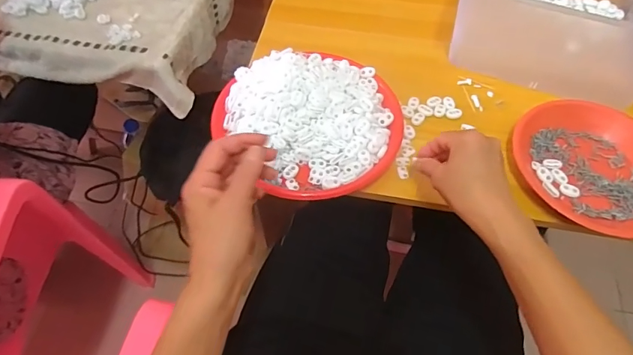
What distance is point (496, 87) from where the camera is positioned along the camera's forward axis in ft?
1.98

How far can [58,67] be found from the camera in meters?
0.63

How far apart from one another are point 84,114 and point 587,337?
2.659 feet

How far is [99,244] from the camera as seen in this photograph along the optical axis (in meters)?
0.70

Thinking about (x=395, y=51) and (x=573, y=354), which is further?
(x=395, y=51)

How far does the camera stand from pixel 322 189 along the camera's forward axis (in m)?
0.49

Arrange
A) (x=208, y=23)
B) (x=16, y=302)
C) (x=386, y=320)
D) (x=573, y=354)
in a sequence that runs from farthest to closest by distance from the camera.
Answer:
(x=208, y=23)
(x=16, y=302)
(x=386, y=320)
(x=573, y=354)

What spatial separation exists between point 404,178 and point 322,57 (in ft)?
0.69

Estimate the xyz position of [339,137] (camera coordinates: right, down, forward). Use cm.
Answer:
(2.9, -5.1, 52.2)

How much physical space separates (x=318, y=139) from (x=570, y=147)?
32.8 centimetres

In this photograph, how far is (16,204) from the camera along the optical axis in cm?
49.9

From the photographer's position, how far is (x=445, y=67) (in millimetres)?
617

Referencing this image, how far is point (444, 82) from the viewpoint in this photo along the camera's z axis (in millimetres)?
605

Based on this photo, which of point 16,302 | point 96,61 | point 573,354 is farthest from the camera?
point 96,61

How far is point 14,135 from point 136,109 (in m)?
0.59

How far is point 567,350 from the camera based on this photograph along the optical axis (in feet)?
1.07

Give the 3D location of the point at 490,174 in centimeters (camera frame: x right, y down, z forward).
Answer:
(16.5, -0.4, 39.9)

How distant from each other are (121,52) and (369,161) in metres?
0.41

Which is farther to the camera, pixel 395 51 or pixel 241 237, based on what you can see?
pixel 395 51

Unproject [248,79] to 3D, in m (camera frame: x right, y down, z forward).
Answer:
(-0.090, -0.130, 0.546)

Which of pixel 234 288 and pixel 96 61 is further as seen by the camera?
pixel 96 61

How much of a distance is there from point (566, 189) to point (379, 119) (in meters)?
0.24

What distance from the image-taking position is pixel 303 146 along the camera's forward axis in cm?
52.2
